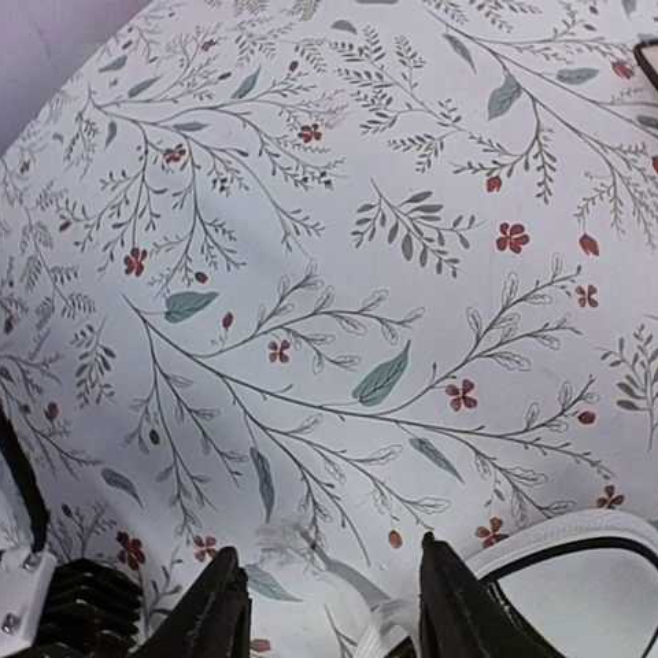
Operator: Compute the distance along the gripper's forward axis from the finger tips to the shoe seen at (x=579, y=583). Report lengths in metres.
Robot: 0.022 m.
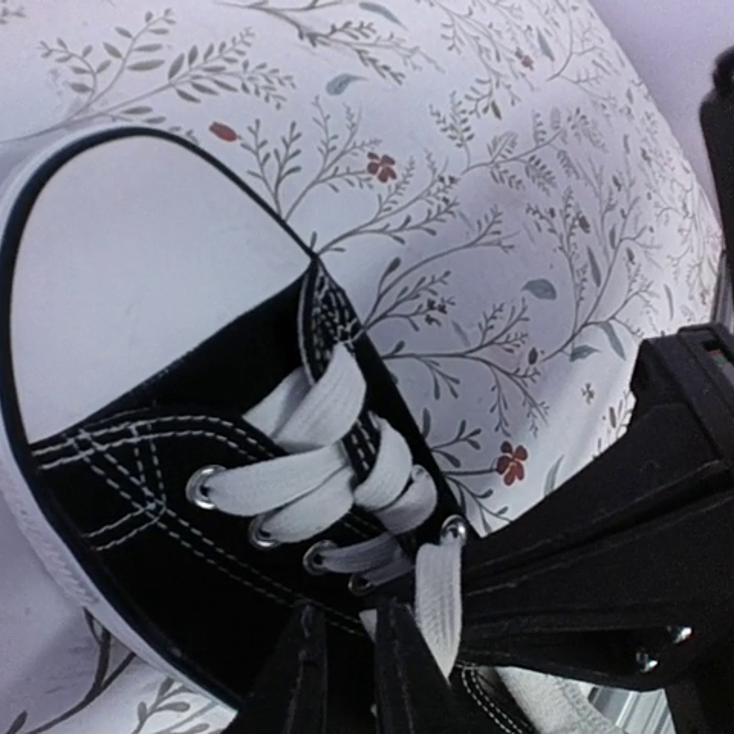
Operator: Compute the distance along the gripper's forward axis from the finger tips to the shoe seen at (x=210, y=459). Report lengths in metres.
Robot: 0.014 m.
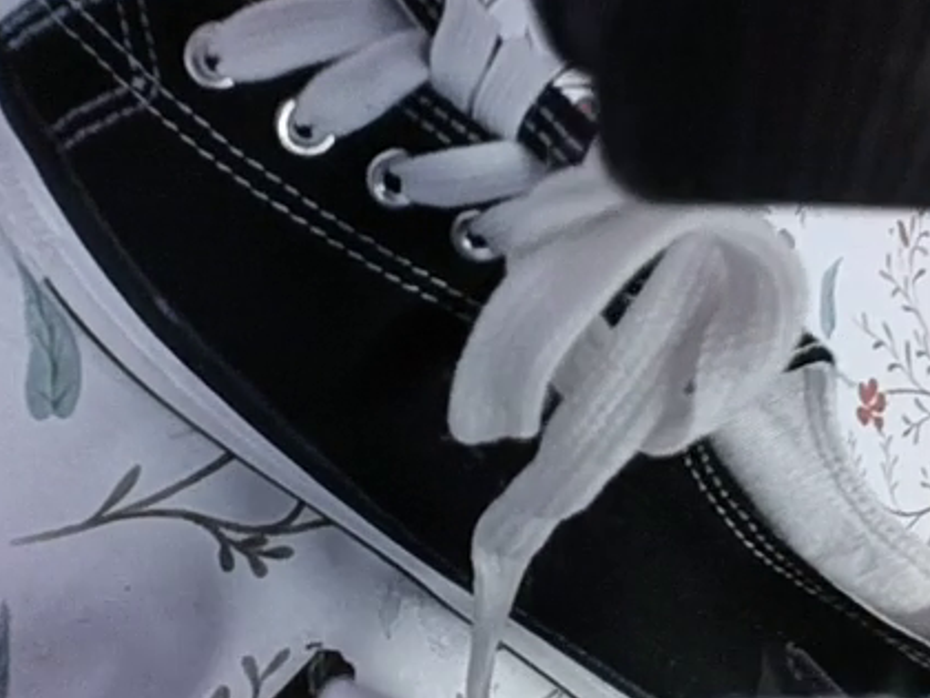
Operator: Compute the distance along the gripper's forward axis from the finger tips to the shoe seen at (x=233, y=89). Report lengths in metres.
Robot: 0.041 m.
